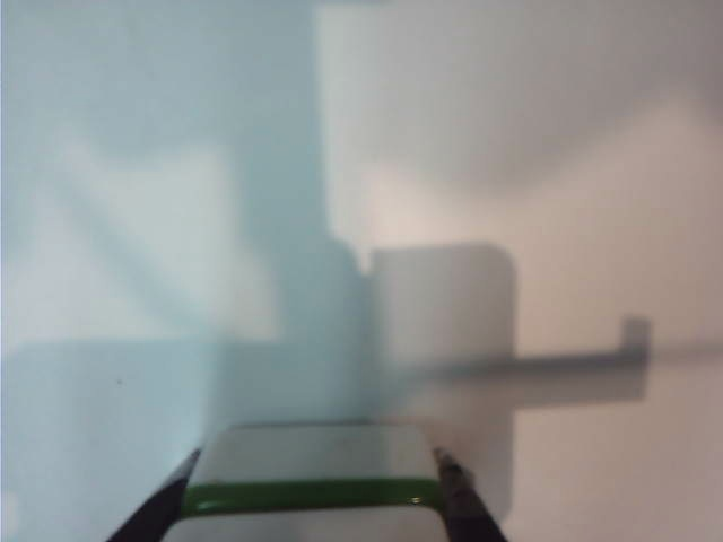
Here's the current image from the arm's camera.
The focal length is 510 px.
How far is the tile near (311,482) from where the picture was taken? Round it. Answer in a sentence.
Measured from the camera, the tile near (311,482) is 0.08 metres away.
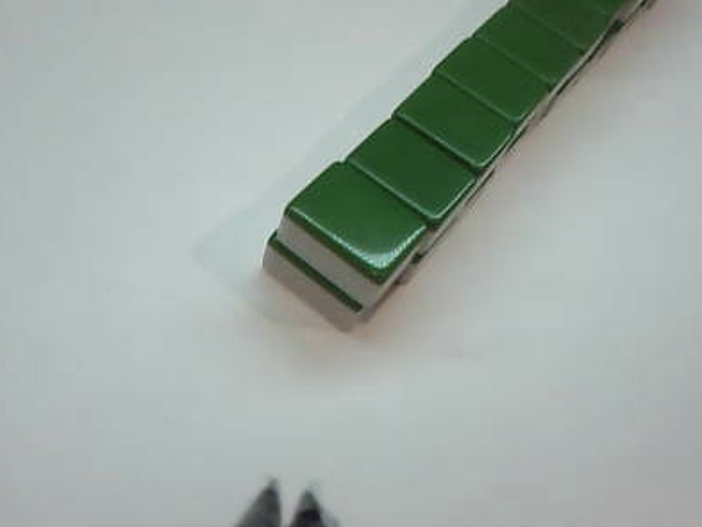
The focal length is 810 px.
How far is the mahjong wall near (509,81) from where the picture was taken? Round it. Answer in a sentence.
Measured from the camera, the mahjong wall near (509,81) is 0.34 metres away.
